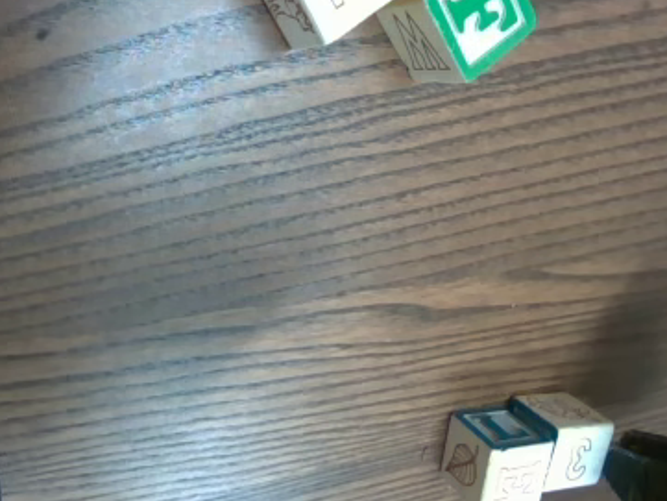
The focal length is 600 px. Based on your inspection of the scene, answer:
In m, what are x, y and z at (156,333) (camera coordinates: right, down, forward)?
(-0.058, 0.027, 0.192)

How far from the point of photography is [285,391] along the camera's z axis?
217 mm

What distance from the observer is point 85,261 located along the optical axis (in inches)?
7.01

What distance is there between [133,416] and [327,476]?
0.083 metres

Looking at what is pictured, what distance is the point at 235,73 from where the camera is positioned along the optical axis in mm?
182

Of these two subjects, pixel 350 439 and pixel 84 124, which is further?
pixel 350 439

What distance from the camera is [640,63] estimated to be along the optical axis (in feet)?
0.799

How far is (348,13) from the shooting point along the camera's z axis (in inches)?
6.31

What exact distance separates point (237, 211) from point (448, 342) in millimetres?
104

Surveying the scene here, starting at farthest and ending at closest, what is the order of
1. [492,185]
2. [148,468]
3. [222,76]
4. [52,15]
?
[492,185], [148,468], [222,76], [52,15]

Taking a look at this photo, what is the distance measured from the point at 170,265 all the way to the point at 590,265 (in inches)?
6.97

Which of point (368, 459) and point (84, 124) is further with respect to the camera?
point (368, 459)

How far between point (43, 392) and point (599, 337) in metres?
0.232

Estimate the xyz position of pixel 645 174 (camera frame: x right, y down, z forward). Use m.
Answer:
(0.132, -0.032, 0.261)

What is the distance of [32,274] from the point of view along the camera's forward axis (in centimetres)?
17.3

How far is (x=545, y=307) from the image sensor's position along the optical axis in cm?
25.8

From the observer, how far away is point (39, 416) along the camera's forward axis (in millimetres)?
184

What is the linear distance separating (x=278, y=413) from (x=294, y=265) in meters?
0.057

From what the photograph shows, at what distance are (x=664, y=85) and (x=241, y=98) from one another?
177 mm

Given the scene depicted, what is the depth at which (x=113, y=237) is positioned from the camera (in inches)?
7.07

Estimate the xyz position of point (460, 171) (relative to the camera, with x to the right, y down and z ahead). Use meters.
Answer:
(0.046, -0.029, 0.223)

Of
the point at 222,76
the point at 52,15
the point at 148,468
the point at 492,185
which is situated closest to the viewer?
the point at 52,15

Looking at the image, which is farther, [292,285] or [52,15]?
[292,285]
